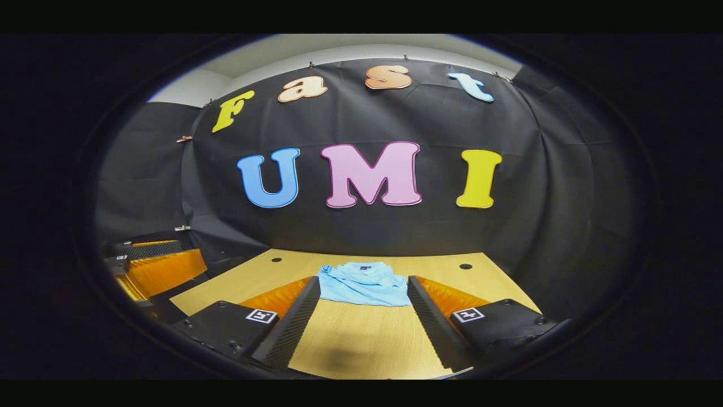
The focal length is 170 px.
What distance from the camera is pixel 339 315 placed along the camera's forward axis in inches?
16.45

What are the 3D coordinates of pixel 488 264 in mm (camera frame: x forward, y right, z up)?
(589, 589, -252)

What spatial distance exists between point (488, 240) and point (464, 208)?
28.1 centimetres

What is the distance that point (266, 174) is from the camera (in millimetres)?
664

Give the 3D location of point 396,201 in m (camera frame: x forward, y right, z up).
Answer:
(0.643, 0.131, 0.067)

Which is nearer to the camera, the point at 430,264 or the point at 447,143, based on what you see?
the point at 447,143

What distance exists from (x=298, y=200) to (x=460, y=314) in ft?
2.391

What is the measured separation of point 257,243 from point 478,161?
46.15 inches

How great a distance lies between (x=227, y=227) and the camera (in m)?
0.691

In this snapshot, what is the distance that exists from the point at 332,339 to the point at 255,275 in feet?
1.717

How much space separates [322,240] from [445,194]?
0.585 metres

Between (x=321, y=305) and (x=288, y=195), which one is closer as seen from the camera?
(x=321, y=305)

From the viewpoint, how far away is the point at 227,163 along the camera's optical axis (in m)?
0.574

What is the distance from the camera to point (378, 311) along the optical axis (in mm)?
434

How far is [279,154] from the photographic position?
1.995 feet

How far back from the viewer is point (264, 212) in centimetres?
75.2

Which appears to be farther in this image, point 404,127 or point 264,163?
point 264,163

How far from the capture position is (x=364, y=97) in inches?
18.34

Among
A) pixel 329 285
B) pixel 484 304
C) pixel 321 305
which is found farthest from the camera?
pixel 329 285

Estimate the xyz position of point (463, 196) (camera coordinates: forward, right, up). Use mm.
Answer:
(592, 408, 94)

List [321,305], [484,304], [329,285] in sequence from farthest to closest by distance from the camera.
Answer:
[329,285] > [321,305] > [484,304]

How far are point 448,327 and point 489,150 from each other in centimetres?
72.3

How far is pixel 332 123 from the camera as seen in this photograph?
1.744 ft
